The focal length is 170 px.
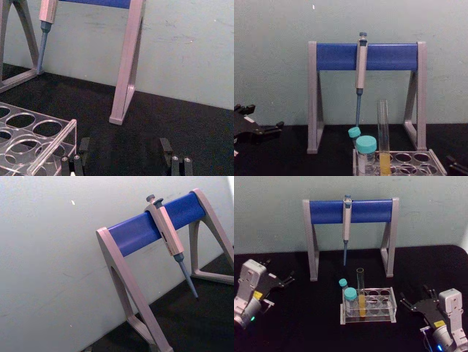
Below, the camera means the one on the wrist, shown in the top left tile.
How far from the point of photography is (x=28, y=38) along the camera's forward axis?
1.449 feet

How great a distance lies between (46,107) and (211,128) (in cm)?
34.3

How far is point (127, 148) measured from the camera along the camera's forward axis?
10.85 inches

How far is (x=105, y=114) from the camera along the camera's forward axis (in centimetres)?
35.3

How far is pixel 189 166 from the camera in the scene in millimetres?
130

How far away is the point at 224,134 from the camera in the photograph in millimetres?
344

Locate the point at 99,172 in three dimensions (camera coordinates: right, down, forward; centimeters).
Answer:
(-2.3, 11.3, 23.0)

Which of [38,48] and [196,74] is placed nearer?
[196,74]

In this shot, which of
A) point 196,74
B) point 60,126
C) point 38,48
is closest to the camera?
point 60,126

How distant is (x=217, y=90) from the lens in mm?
437

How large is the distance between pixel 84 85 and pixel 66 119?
6.28 inches

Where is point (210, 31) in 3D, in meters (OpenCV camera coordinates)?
(0.214, -0.129, 0.392)

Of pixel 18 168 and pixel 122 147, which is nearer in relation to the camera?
pixel 18 168

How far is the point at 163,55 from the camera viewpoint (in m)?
0.436

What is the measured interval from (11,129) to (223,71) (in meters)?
0.450

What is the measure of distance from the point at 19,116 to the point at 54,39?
25.8 cm

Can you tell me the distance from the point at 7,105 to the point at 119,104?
6.96 inches

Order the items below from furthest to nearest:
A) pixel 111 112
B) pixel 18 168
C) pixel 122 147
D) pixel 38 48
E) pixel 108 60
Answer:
pixel 38 48
pixel 108 60
pixel 111 112
pixel 122 147
pixel 18 168

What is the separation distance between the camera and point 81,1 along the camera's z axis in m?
0.312

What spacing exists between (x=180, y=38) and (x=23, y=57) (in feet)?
1.526

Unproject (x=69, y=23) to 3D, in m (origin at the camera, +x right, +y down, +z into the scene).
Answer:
(-0.128, -0.173, 0.461)

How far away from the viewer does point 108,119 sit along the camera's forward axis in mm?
338

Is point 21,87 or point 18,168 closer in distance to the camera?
point 18,168
